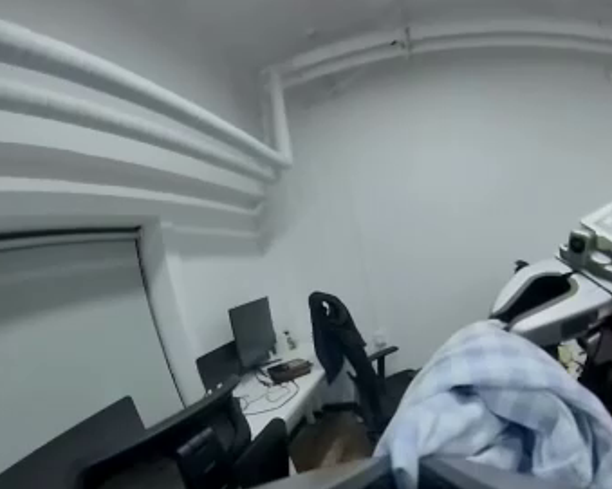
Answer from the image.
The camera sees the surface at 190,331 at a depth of 1.5 m.
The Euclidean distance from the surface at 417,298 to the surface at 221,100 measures 2.1 m.
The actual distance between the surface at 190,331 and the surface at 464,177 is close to 2.1 m.
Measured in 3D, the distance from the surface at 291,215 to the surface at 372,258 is 0.8 m.
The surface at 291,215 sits 2.4 m from the camera.
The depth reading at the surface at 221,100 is 2.1 m.
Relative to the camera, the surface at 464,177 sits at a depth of 1.8 m.
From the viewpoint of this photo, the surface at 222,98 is 2.1 m away.
